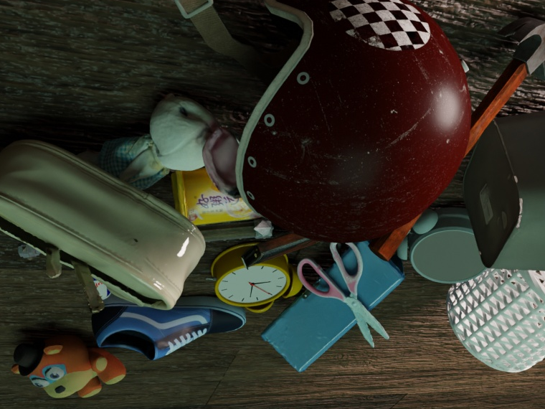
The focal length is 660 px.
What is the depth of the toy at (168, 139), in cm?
69.4
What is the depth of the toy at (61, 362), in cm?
103.5
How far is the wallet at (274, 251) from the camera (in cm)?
88.1
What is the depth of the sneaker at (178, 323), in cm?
99.9
